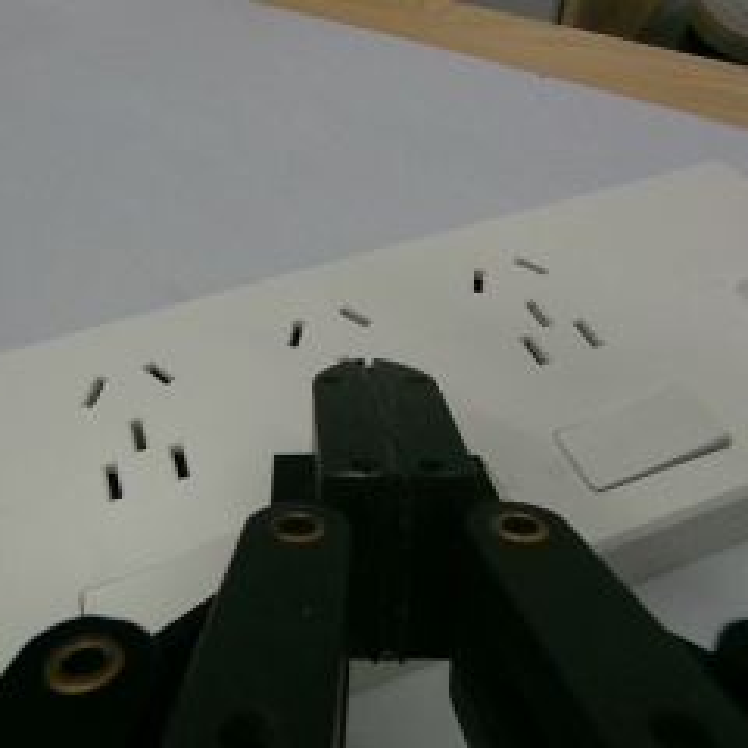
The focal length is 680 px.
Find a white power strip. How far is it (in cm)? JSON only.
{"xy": [699, 381], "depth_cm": 13.1}
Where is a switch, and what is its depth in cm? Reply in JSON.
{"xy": [659, 431], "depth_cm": 12.4}
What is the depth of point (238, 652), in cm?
5.4
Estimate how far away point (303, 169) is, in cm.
23.2
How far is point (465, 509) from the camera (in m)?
0.076
